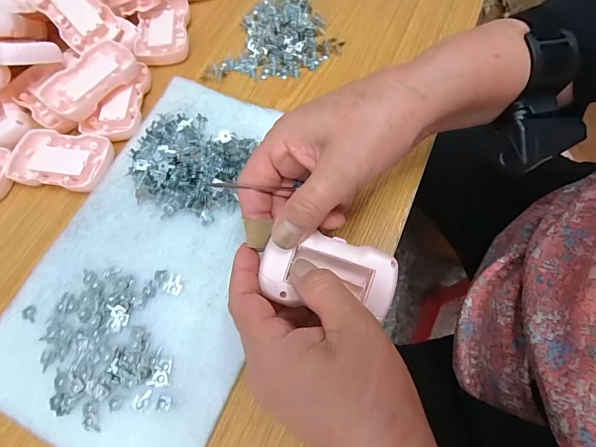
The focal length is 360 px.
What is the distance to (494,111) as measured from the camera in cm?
24.3

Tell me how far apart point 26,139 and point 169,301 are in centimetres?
21.9

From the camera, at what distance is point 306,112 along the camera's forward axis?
0.208m

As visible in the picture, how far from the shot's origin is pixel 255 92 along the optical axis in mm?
362

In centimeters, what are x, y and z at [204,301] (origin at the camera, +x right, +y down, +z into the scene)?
(-7.0, 5.8, 27.4)

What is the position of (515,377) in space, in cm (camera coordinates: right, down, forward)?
(17.7, 12.5, 28.5)

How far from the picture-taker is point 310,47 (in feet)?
1.230

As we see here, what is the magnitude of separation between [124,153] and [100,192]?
41 mm

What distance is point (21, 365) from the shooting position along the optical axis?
0.882 ft

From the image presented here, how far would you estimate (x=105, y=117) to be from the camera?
1.143ft

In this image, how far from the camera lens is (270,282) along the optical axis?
226mm

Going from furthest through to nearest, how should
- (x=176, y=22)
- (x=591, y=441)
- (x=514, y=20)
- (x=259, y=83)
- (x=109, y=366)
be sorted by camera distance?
(x=176, y=22) → (x=259, y=83) → (x=109, y=366) → (x=514, y=20) → (x=591, y=441)

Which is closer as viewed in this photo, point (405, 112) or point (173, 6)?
point (405, 112)

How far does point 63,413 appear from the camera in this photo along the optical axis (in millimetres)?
252

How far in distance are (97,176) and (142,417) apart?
206mm

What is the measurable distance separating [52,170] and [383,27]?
0.358 metres

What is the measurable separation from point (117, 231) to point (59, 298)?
6.5 centimetres

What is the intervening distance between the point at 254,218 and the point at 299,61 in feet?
0.699

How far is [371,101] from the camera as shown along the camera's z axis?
0.644ft

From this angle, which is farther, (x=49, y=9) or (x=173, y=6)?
(x=173, y=6)

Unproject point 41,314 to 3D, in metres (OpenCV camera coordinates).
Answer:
(-0.195, 0.070, 0.284)

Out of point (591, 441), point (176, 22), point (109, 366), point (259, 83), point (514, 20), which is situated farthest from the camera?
point (176, 22)

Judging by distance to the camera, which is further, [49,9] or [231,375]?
[49,9]
